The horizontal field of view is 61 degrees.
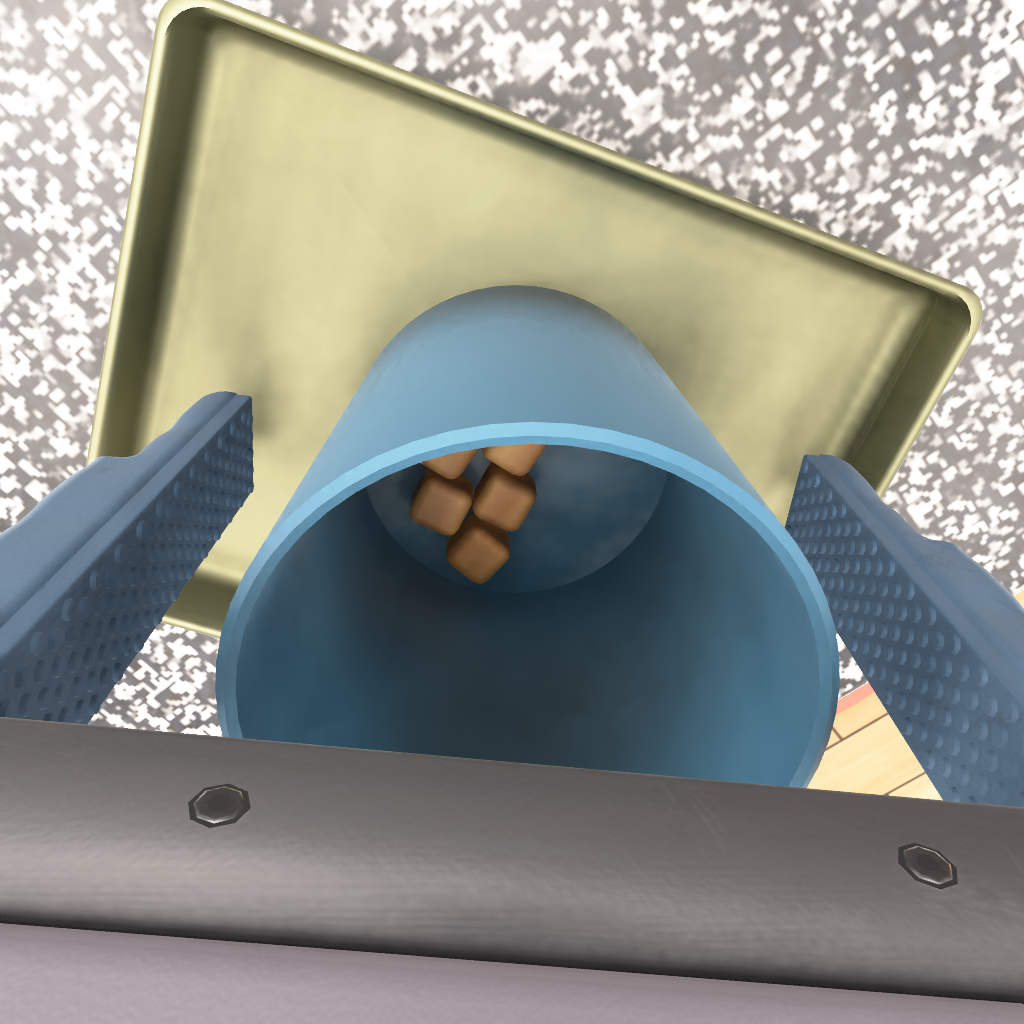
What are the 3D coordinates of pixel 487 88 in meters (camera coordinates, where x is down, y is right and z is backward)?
(-0.094, -0.005, -0.193)

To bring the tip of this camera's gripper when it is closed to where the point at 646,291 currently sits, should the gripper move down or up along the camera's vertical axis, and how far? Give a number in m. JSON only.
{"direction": "up", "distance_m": 0.043}

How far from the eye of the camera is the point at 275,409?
0.220 m

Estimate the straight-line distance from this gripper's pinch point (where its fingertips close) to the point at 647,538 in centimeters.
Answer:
3.6

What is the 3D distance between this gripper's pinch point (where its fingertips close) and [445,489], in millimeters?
20

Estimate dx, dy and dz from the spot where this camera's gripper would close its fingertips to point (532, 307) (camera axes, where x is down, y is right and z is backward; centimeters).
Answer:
(-3.2, 0.1, 3.0)

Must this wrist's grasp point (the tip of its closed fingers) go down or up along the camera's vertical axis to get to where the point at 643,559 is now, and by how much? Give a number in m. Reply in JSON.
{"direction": "down", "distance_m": 0.021}

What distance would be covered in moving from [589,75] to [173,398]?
12.5 centimetres

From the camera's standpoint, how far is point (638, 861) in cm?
7.0

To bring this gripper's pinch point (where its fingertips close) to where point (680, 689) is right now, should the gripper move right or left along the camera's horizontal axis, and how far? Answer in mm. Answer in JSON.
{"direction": "right", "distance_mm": 30}

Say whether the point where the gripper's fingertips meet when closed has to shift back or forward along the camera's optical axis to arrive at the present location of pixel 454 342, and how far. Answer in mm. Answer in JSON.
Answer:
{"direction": "back", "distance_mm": 53}

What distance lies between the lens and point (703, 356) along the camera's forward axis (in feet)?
0.708

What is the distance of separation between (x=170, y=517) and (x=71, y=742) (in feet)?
0.274

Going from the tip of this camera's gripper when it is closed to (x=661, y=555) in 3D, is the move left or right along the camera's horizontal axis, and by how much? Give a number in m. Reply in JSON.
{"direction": "right", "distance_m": 0.032}

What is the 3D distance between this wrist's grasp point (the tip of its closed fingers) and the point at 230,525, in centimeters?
8.4

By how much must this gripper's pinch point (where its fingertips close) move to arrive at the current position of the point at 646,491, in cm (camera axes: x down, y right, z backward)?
(0.4, 3.1, -1.2)

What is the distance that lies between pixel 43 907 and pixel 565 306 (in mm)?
151

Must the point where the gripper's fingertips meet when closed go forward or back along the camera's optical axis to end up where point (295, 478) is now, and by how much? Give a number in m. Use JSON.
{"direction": "forward", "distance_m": 0.020}

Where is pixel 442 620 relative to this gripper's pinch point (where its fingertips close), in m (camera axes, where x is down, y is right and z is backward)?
(0.036, -0.020, -0.004)

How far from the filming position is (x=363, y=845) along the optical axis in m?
0.068
